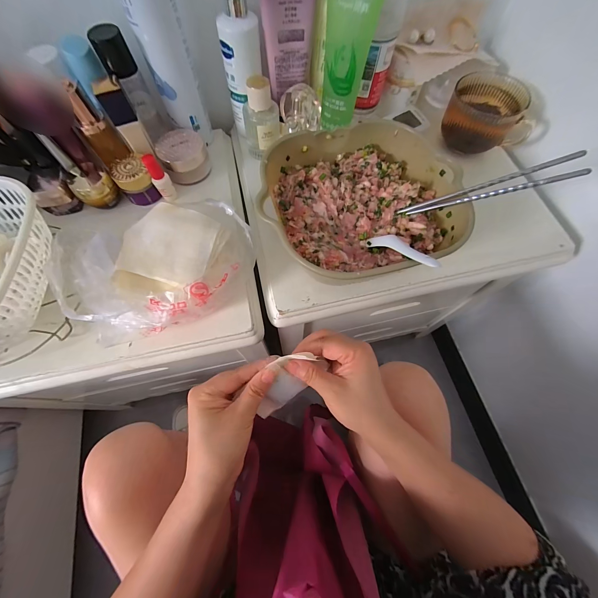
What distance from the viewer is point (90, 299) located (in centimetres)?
28.2

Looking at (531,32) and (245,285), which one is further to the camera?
(531,32)

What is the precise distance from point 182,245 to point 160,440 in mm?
224

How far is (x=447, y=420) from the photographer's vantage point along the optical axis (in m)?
0.330

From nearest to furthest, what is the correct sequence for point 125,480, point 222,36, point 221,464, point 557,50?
point 221,464, point 125,480, point 222,36, point 557,50

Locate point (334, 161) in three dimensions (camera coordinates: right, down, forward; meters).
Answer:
(0.051, -0.200, 0.396)

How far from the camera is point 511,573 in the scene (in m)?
0.235

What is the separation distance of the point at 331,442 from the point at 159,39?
55.1 centimetres

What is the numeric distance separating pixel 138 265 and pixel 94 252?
0.060 metres

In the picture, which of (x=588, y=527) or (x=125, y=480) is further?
(x=588, y=527)

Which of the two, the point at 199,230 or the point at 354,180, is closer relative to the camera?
the point at 199,230

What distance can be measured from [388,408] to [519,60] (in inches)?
23.75

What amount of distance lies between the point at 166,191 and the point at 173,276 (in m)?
0.168

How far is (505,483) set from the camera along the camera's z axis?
67.0 cm

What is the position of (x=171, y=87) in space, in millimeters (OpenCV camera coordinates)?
(-171, -284, 367)

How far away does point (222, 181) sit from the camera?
1.397 feet

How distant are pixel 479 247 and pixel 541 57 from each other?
0.337 meters

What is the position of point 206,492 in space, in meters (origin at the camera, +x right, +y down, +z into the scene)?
(-0.074, 0.155, 0.220)

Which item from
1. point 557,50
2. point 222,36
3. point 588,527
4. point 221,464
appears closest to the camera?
point 221,464

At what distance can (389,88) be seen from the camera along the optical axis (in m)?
0.444

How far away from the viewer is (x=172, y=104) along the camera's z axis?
0.386 meters

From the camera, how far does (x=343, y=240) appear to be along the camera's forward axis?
334 mm

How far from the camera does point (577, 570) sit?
21.54 inches
